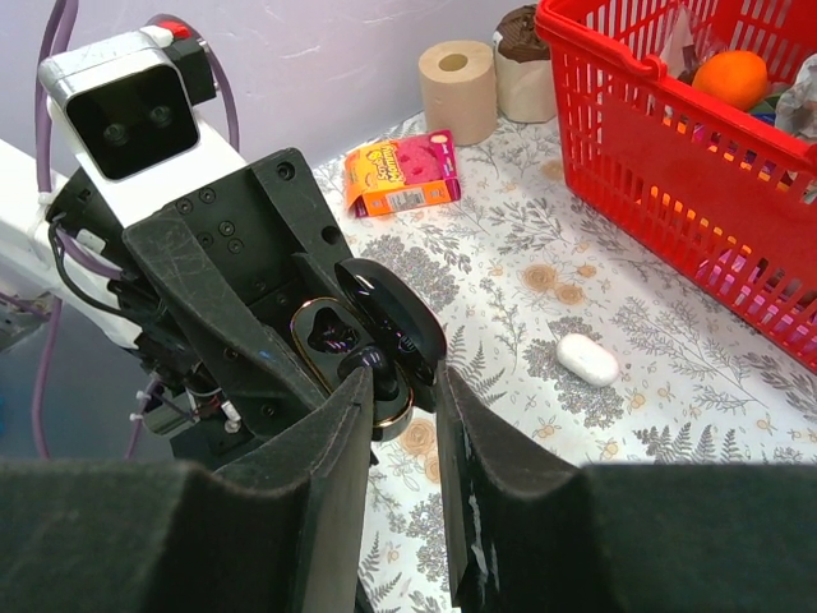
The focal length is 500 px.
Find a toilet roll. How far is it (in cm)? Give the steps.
Position in the image: (457, 77)
Edge pixels: (453, 41), (465, 145)
Size in the image = √((465 − 453)² + (145 − 41)²) = 105 px
Physical size ≈ 14.2 cm
Depth = focal length × physical size / size in the image = 500 × 14.2 / 105 = 67.6 cm
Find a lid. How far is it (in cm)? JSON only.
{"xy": [406, 328], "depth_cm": 15.5}
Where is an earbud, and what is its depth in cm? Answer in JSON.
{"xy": [370, 356], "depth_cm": 16.5}
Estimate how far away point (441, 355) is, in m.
0.154
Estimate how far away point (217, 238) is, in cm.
20.5
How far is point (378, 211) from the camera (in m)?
0.701
